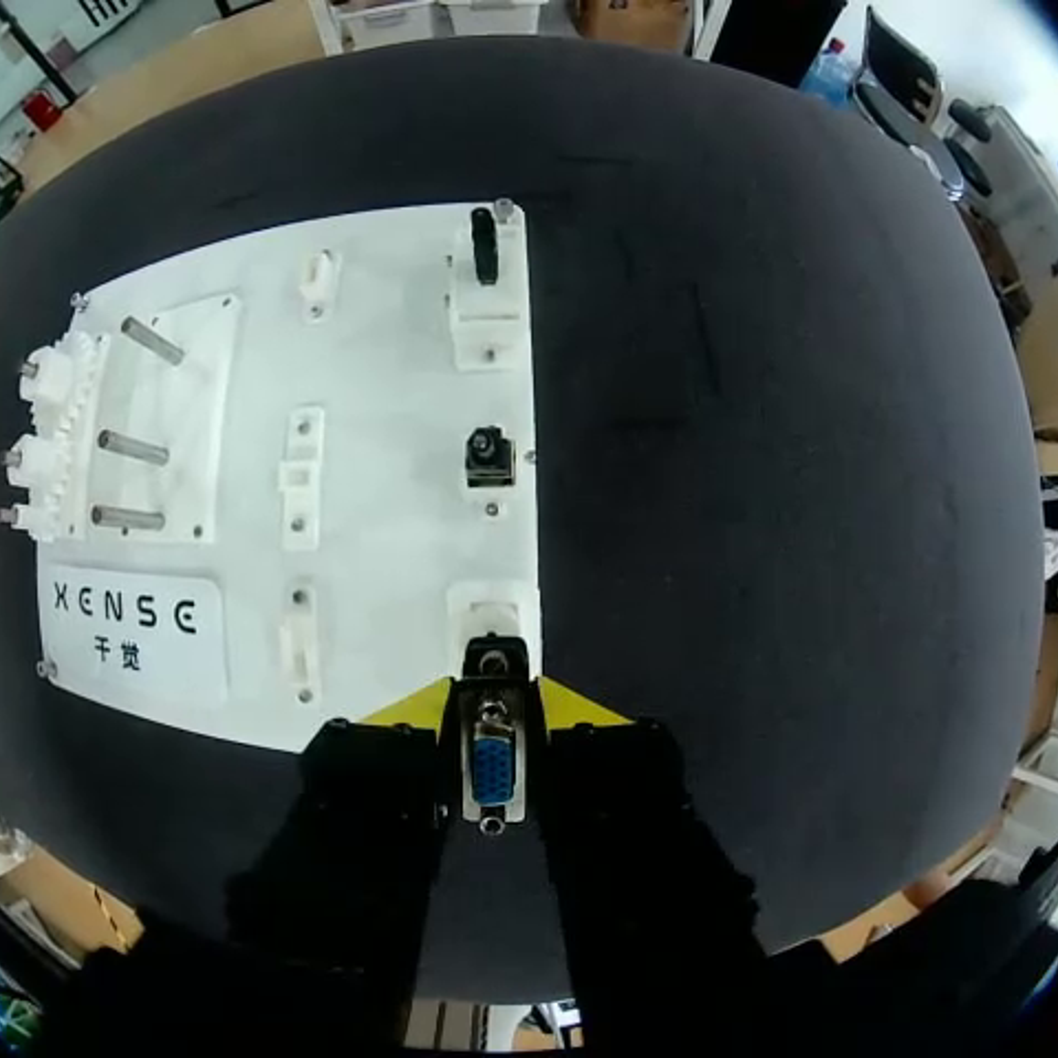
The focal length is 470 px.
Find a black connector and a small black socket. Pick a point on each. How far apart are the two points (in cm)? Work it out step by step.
Black connector: at (490, 243), depth ≈ 14.1 cm
Small black socket: at (490, 457), depth ≈ 15.6 cm
Gap across the image ≈ 7.4 cm
Depth gap = 15.6 − 14.1 = 1.5 cm
Total distance = √(gap across the image² + depth gap²) = √(7.4² + 1.5²) = 7.6 cm
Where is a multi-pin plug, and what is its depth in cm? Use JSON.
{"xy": [494, 776], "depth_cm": 8.7}
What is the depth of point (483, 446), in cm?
15.6
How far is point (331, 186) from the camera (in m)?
0.199
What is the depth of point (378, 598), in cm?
17.5
